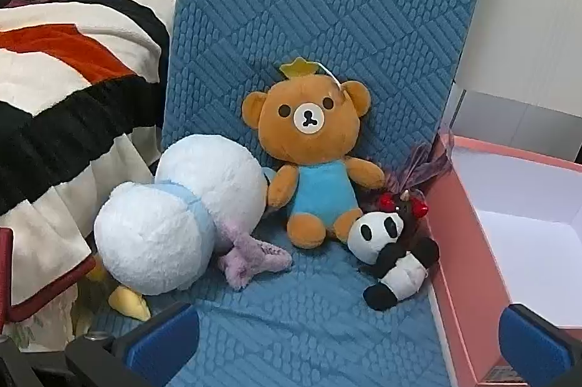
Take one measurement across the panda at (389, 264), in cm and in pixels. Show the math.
Physical size ≈ 10.2 cm
Edges: (349, 233), (420, 288)
Size in the image = sqrt((420 - 349)^2 + (288 - 233)^2) = 90 px
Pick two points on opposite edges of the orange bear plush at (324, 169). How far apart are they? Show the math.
Physical size ≈ 22.7 cm
Edges: (293, 62), (346, 241)
Size in the image = sqrt((346 - 293)^2 + (241 - 62)^2) = 187 px
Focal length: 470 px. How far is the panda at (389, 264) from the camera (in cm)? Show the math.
Depth = focal length * physical size / size in the image = 470 * 10.2 / 90 = 53.3 cm
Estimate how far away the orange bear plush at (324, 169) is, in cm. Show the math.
Depth = focal length * physical size / size in the image = 470 * 22.7 / 187 = 57.1 cm
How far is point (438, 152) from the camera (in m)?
0.629
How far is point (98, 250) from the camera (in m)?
0.439
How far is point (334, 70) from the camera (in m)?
0.577
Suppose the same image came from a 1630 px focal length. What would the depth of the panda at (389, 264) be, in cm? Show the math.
Depth = focal length * physical size / size in the image = 1630 * 10.2 / 90 = 184.7 cm
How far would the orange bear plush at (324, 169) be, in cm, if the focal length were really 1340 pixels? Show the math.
Depth = focal length * physical size / size in the image = 1340 * 22.7 / 187 = 162.7 cm
